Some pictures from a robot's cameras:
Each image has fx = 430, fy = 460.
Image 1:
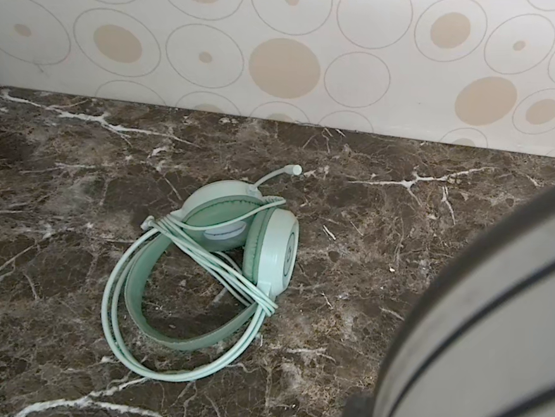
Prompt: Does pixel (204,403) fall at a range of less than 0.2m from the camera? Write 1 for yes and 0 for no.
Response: 0

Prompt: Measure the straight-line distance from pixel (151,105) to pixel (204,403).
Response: 0.419m.

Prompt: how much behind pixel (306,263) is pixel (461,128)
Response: 0.105m.

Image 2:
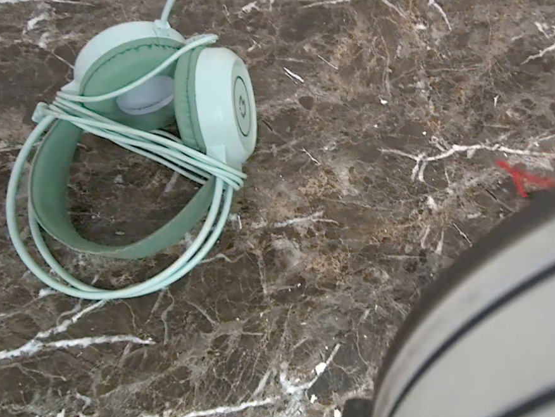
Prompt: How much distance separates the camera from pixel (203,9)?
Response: 0.509m.

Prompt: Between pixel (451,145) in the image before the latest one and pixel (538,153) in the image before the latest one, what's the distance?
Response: 0.189m.

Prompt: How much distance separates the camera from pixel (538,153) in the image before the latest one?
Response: 0.726m.

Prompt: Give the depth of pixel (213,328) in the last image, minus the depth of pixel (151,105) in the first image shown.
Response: -0.317m.

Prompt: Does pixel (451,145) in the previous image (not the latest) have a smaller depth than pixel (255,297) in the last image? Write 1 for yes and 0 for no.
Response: 0

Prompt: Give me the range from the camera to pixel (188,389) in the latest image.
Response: 0.386m.

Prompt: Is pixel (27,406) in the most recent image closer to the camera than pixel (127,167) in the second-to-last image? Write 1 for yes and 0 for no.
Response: 1

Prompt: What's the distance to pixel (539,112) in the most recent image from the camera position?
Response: 0.442m.

